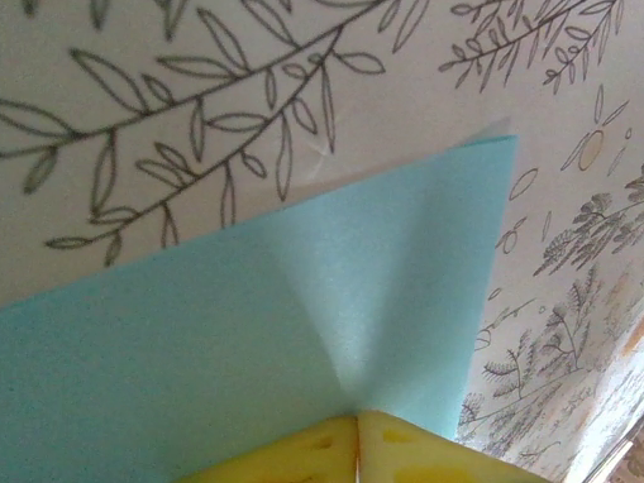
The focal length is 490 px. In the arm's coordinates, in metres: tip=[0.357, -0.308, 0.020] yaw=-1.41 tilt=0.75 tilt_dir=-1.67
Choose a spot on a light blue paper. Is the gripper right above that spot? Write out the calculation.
Light blue paper: pixel (99, 388)
Going straight down, the gripper lands at: (350, 430)
Offset right in the image ≈ -0.035 m
Offset up in the image ≈ 0.042 m
Image right, in the arm's axes = (cos(yaw), sin(yaw)) = (cos(-1.41), sin(-1.41)) = (0.160, -0.987)
Image up, in the arm's axes = (-sin(yaw), cos(yaw)) = (0.987, 0.160)
Move = offset right × image right + offset up × image up = -0.035 × (0.160, -0.987) + 0.042 × (0.987, 0.160) = (0.036, 0.041) m
Target = tip + move = (0.357, -0.308) + (0.036, 0.041) = (0.393, -0.267) m
Distance to move = √(0.036² + 0.041²) = 0.055 m
Lined up (within 0.02 m)? 0.055 ≥ 0.02, so no
